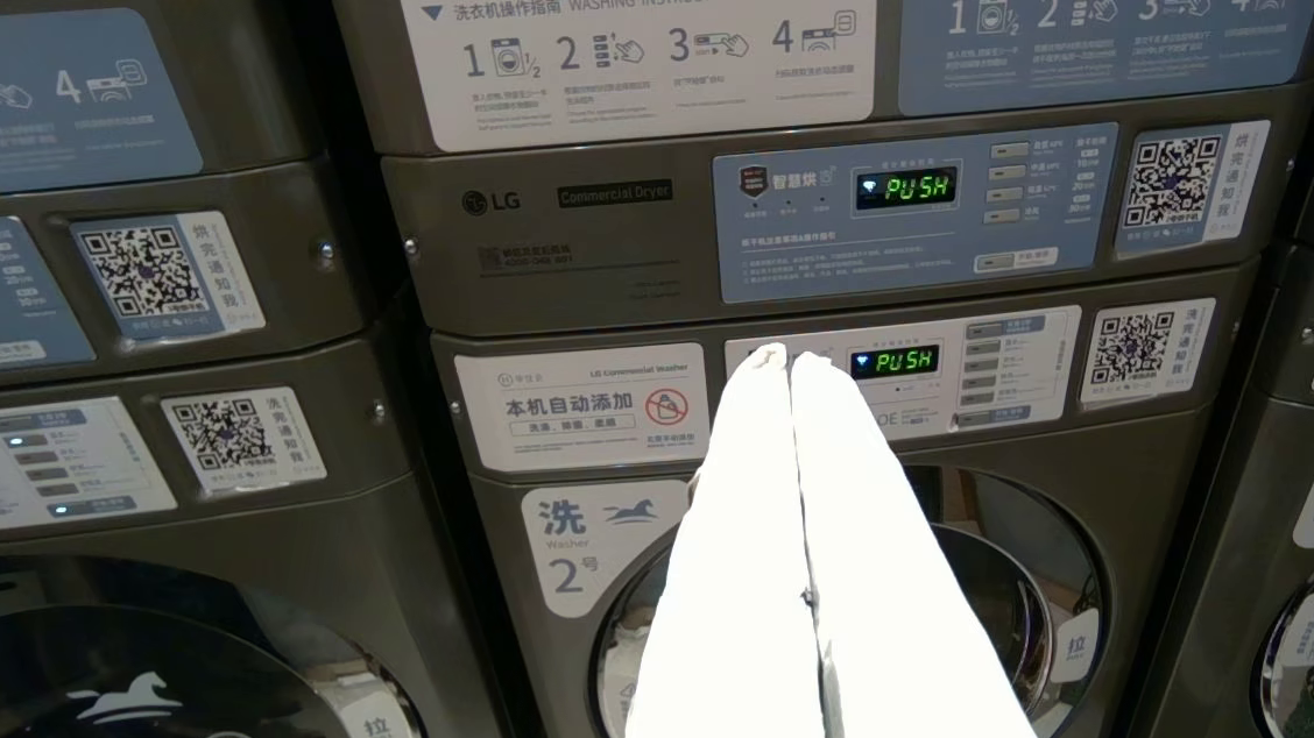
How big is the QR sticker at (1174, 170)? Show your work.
Real size ≈ 6.1 cm
Edge pixels: (1164, 224), (1181, 137)
Size in pixels = √((1181 - 1164)² + (224 - 137)²) = 89 px
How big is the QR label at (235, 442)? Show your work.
Real size ≈ 9.6 cm
Edge pixels: (184, 448), (310, 434)
Size in pixels = √((310 - 184)² + (448 - 434)²) = 127 px
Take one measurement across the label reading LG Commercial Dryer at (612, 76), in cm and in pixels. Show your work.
Real size ≈ 28.6 cm
Edge pixels: (418, 76), (873, 76)
Size in pixels = 873 - 418 = 455 px
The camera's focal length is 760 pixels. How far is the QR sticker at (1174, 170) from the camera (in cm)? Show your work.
Distance = focal length · real size / size in pixels = 760 · 6.1 / 89 = 52.1 cm
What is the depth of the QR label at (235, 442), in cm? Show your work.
Distance = focal length · real size / size in pixels = 760 · 9.6 / 127 = 57.4 cm
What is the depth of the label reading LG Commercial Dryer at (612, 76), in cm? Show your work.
Distance = focal length · real size / size in pixels = 760 · 28.6 / 455 = 47.8 cm
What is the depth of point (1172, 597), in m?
0.832
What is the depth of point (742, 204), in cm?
52.2
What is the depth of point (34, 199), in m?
0.489
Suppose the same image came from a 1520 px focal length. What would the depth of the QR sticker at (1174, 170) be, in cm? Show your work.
Distance = focal length · real size / size in pixels = 1520 · 6.1 / 89 = 104.2 cm
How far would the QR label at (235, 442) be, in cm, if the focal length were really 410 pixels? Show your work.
Distance = focal length · real size / size in pixels = 410 · 9.6 / 127 = 31.0 cm
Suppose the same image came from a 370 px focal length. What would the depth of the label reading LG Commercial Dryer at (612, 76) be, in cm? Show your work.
Distance = focal length · real size / size in pixels = 370 · 28.6 / 455 = 23.3 cm
